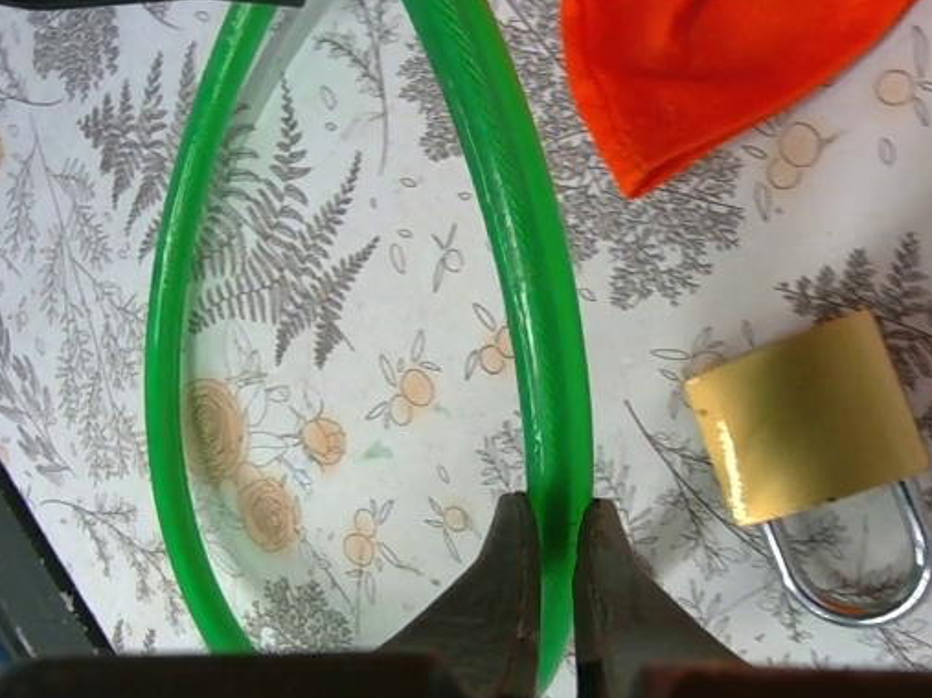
- how big is the brass padlock lengthwise
Report lengths in millimeters. Digits only.
= 73
- Width of the brass padlock please. Report lengths in millimeters. Digits only.
= 46
- depth from camera for the brass padlock
Report lengths in millimeters. Digits only.
= 182
